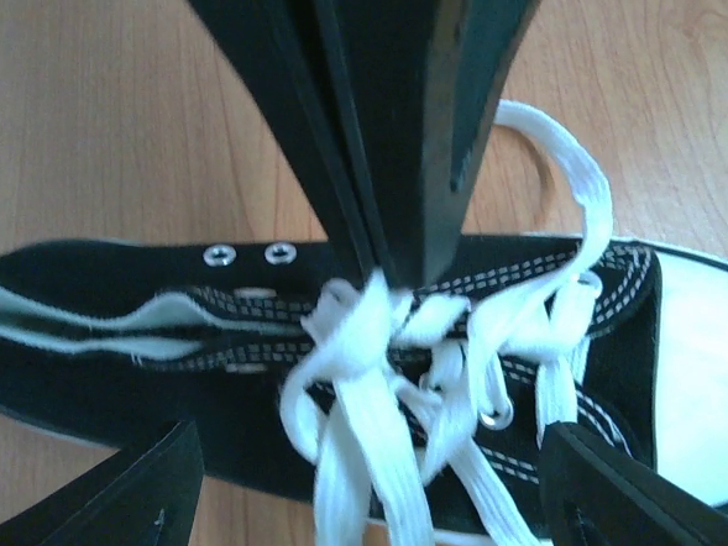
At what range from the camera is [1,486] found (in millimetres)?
162

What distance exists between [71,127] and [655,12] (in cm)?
24.4

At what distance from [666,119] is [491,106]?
14.7 cm

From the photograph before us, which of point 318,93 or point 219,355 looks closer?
point 318,93

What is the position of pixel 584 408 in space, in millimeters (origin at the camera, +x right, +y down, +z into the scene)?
(53, 33, 116)

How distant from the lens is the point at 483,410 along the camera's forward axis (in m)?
0.122

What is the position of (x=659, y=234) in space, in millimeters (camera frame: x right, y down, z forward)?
(103, -14, 166)

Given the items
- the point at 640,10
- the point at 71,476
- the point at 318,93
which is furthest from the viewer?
the point at 640,10

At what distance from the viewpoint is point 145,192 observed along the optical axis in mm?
190

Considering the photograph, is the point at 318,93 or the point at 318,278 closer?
the point at 318,93

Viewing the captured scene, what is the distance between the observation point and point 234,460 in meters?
0.127

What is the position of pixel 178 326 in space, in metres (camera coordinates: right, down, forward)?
(-0.048, 0.014, 0.126)

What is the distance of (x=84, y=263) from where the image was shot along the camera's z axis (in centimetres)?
14.0

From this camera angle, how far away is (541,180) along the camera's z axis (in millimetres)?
176

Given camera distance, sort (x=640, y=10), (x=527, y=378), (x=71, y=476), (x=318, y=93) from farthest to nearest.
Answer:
(x=640, y=10)
(x=71, y=476)
(x=527, y=378)
(x=318, y=93)

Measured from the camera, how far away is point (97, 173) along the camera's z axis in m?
0.194

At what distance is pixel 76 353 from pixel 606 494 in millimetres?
128

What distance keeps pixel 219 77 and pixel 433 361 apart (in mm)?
156

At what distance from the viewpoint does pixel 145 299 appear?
13.0 cm

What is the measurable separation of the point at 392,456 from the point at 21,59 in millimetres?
240

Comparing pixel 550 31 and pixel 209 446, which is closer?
pixel 209 446

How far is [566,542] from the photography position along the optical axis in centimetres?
8.8

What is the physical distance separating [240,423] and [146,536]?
46 mm
